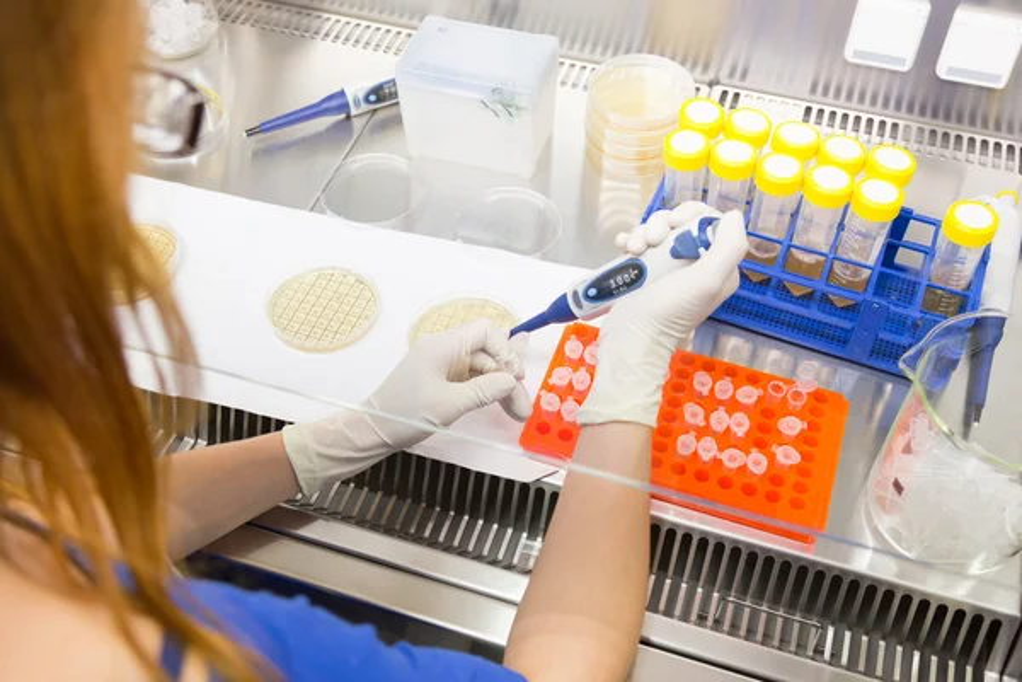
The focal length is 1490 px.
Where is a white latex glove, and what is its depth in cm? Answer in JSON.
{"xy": [413, 403], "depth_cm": 104.6}
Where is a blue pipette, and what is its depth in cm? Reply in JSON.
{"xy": [625, 277], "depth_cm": 109.5}
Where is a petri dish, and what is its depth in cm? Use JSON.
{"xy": [639, 91], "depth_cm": 126.3}
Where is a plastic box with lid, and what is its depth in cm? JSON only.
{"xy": [477, 94], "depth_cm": 120.4}
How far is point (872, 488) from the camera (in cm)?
104.7
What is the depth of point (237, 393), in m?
1.12
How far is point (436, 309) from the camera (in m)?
1.15
